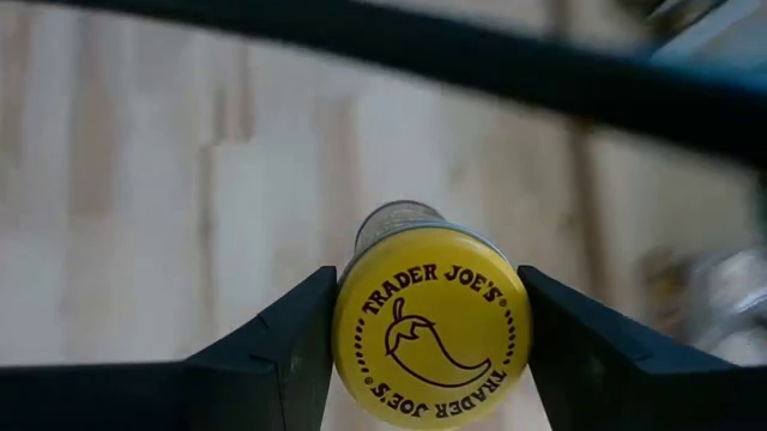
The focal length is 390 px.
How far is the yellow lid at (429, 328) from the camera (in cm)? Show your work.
True span ≈ 4.4 cm
Edge pixels: (333, 328), (530, 328)
Span in the image = 530 - 333 = 197 px
Depth = focal length * true span / span in the image = 390 * 4.4 / 197 = 8.7 cm
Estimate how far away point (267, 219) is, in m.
0.290
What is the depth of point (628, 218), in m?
0.278
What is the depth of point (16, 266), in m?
0.265
